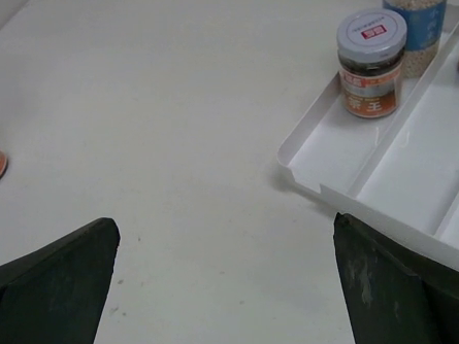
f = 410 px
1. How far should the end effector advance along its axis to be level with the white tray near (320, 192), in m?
0.153 m.
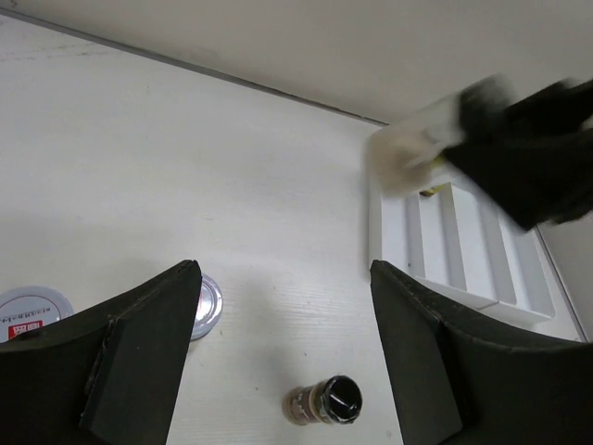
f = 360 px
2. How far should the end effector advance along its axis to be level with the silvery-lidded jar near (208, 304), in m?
0.072 m.
